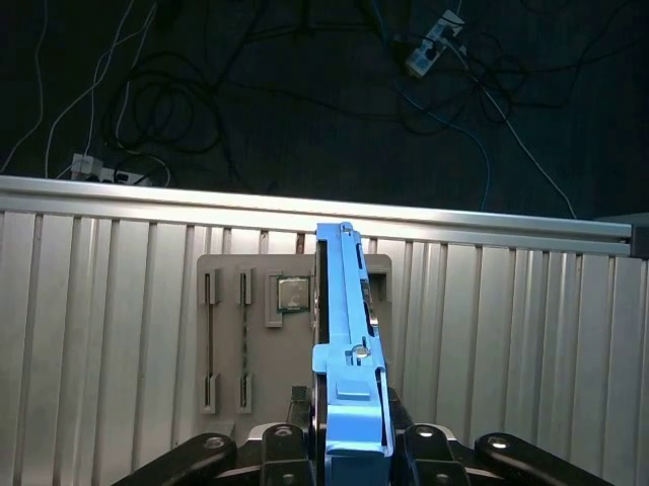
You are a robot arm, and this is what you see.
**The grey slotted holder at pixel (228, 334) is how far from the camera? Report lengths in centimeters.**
41.9 centimeters.

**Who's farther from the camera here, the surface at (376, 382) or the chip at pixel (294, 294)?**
The chip at pixel (294, 294).

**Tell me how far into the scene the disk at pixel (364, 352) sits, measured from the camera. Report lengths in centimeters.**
13.5 centimeters.

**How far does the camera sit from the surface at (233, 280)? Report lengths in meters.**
0.418 meters.

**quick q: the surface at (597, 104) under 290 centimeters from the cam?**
Yep.

